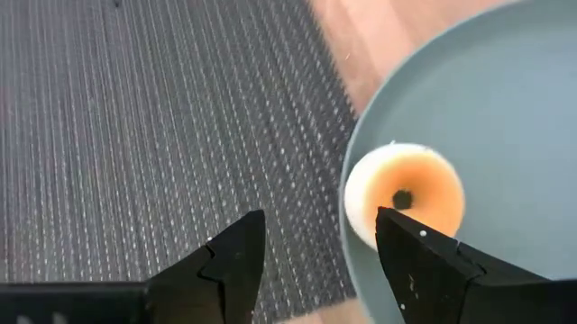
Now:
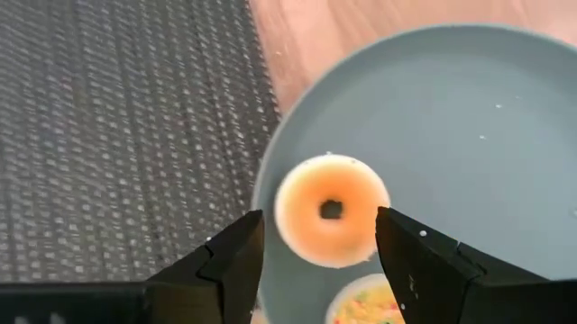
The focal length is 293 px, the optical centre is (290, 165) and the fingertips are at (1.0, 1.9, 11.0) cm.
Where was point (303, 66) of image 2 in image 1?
[373, 65]
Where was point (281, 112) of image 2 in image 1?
[356, 110]
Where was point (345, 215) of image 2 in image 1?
[421, 205]
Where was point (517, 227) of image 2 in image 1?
out of view
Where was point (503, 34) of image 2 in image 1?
out of view
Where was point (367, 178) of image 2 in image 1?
[440, 167]
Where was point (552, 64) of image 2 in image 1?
out of view
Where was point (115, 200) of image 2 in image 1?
[215, 202]
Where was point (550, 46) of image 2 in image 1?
out of view
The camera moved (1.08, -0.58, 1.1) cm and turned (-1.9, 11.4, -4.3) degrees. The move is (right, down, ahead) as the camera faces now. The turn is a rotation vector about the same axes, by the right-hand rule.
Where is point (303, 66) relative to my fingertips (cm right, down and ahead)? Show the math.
Match in image 1: (373, 65)
Lens distortion: small
With the camera's turn undone = (373, 65) rotated by (1.9, -11.4, 4.3) degrees = (321, 62)
Shift in x = 321 - 303 = 18 px
Pixels from centre = 321 - 290 = 31 px
Depth = (focal length * move right - pixels from centre * move ahead) / shift = (293 * 1.08 - 31 * 1.1) / 18 = (316.44 - 34.1) / 18 = 282.34 / 18 = 15.7 cm
Right of the camera = (x - centre x) * depth / focal length = (303 - 290) * 15.7 / 293 = 0.7 cm
Down from the camera = (y - centre y) * depth / focal length = (66 - 165) * 15.7 / 293 = -5.3 cm
Offset = (right, down, depth) - fingertips = (0.7, -5.3, 15.7) - (1.0, 1.9, 11.0) = (-0.3, -7.2, 4.7) cm
Would closing now pinch that exact spot? no
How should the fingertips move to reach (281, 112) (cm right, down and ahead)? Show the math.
Match in image 1: (356, 110)
Lens distortion: small
With the camera's turn undone = (356, 110) rotated by (1.9, -11.4, 4.3) degrees = (301, 104)
Shift in x = 301 - 281 = 20 px
Pixels from centre = 301 - 290 = 11 px
Depth = (focal length * move right - pixels from centre * move ahead) / shift = (293 * 1.08 - 11 * 1.1) / 20 = (316.44 - 12.1) / 20 = 304.34 / 20 = 15.2 cm
Right of the camera = (x - centre x) * depth / focal length = (281 - 290) * 15.2 / 293 = -0.5 cm
Down from the camera = (y - centre y) * depth / focal length = (112 - 165) * 15.2 / 293 = -2.7 cm
Offset = (right, down, depth) - fingertips = (-0.5, -2.7, 15.2) - (1.0, 1.9, 11.0) = (-1.5, -4.6, 4.2) cm
Would closing now pinch that exact spot? no
